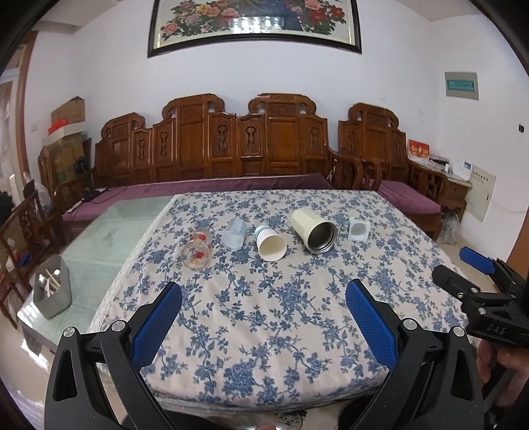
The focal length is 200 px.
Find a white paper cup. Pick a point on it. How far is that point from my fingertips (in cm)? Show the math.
Where the fingertips would meet: pixel (263, 277), depth ≈ 13.1 cm
White paper cup: pixel (270, 244), depth ≈ 47.8 cm
Forward = object depth - fingertip depth = 47.8 - 13.1 = 34.7 cm
Right of the fingertips ≈ 1.6 cm
Down from the fingertips ≈ 1.1 cm
Straight-line distance = √(forward² + right² + down²) = √(34.7² + 1.6² + 1.1²) = 34.8 cm
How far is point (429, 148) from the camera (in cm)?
139.5
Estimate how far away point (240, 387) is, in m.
0.229
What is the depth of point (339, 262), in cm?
48.0
